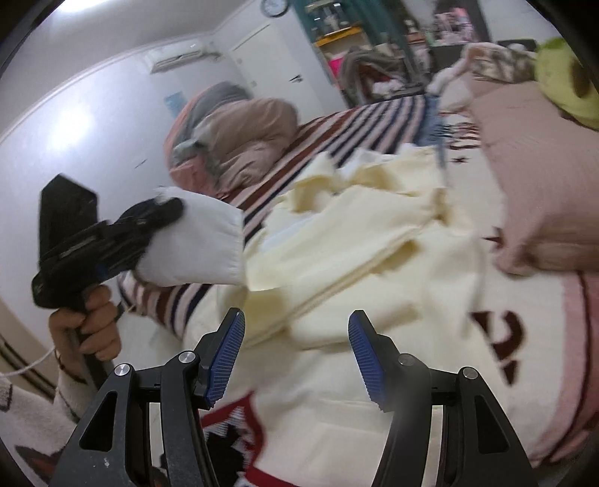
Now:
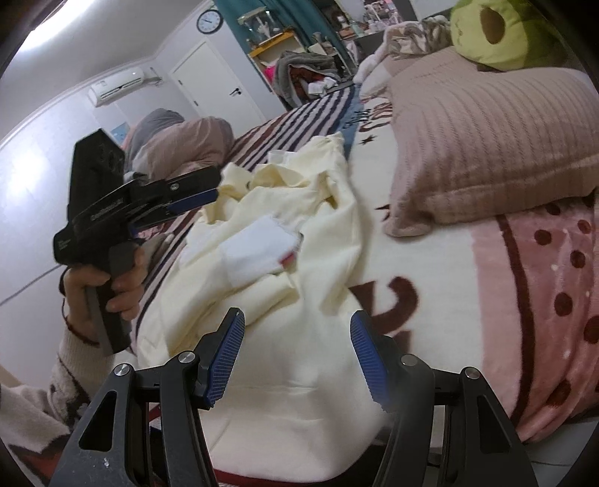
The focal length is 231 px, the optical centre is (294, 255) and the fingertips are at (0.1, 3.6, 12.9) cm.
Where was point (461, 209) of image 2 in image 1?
[558, 260]
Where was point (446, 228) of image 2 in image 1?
[542, 273]
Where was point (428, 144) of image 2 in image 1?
[546, 195]
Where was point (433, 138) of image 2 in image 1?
[550, 191]
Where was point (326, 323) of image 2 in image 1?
[459, 347]
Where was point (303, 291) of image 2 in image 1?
[429, 310]
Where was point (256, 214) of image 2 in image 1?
[358, 213]
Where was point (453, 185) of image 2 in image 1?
[559, 239]
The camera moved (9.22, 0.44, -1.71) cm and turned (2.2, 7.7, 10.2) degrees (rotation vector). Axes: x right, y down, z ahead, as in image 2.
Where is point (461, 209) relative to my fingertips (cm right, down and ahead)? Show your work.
In image 1: (558, 260)
Lens distortion: too large to triangulate
Depth by eye: about 15.4 cm
Right of the camera: about 14.0 cm
Down from the camera: about -3.8 cm
From the fingertips = (right, down, depth) - fingertips = (14.0, -3.8, 15.4) - (0.1, 3.6, 12.9) = (13.9, -7.4, 2.5) cm
Between the fingers? no
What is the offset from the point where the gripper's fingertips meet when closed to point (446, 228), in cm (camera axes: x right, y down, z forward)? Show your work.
In image 1: (542, 273)
Lens distortion: too large to triangulate
Depth by eye: about 17.0 cm
Right of the camera: about 13.3 cm
Down from the camera: about -2.3 cm
From the fingertips = (right, down, depth) - fingertips = (13.3, -2.3, 17.0) - (0.1, 3.6, 12.9) = (13.2, -5.9, 4.1) cm
Between the fingers? no
